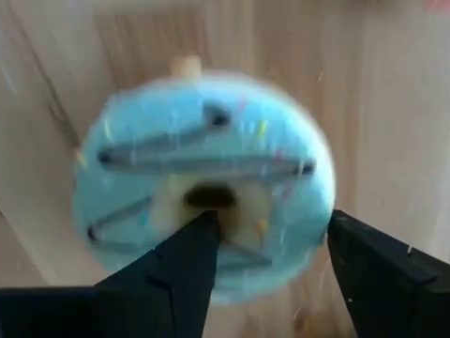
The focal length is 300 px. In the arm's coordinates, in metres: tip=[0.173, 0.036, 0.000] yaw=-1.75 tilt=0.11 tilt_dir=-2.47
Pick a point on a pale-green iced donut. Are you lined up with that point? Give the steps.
Pale-green iced donut: pixel (202, 180)
Going straight down, the gripper lands at: (276, 221)
Error right in the picture ~ -0.024 m
Error up in the picture ~ 0.022 m
Picture right, in the arm's axes = (cos(yaw), sin(yaw)) = (cos(-1.75), sin(-1.75)) = (-0.178, -0.984)
Picture up, in the arm's axes = (-sin(yaw), cos(yaw)) = (0.984, -0.178)
Move = error right * picture right + error up * picture up = -0.024 * (-0.178, -0.984) + 0.022 * (0.984, -0.178) = (0.026, 0.020) m
Goal = tip + move = (0.173, 0.036) + (0.026, 0.020) = (0.199, 0.056) m
Length of the move = sqrt(0.026**2 + 0.020**2) = 0.033 m
Lined up (within 0.02 m)? 0.033 >= 0.02, so no
